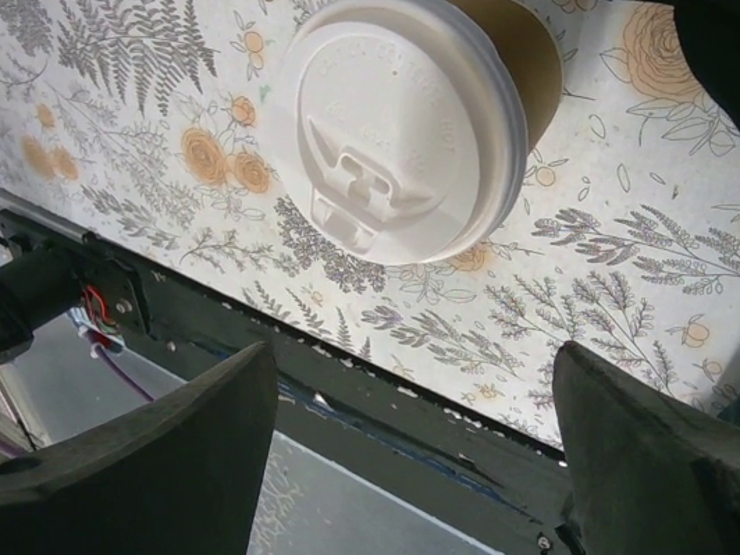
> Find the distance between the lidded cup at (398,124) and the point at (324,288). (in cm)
Roughly 22.8 centimetres
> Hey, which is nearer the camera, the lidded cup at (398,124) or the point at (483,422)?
The lidded cup at (398,124)
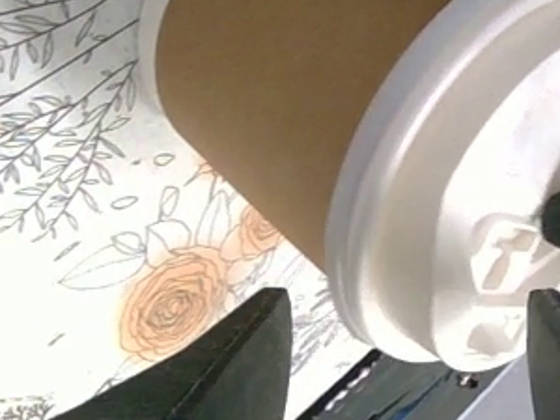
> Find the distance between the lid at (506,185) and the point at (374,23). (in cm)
Roughly 3.8 centimetres
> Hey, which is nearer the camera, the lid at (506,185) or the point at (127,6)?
The lid at (506,185)
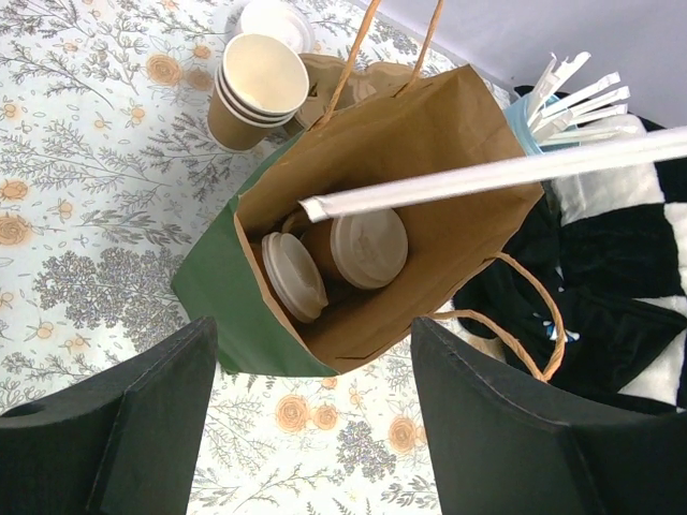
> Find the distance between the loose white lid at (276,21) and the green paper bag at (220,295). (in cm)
Roughly 41.5 centimetres
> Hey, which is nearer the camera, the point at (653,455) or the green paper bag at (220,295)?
The point at (653,455)
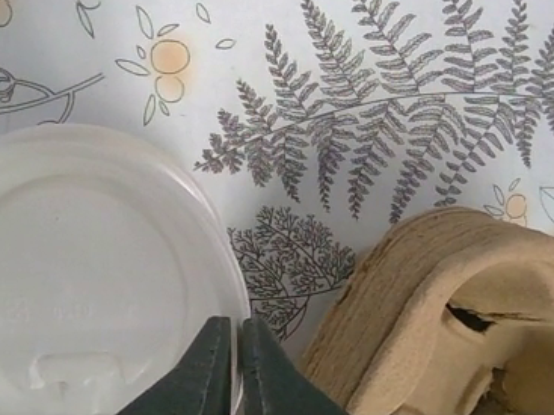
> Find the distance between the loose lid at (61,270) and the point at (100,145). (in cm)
Roughly 3.7 centimetres
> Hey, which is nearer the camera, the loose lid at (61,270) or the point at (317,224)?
The loose lid at (61,270)
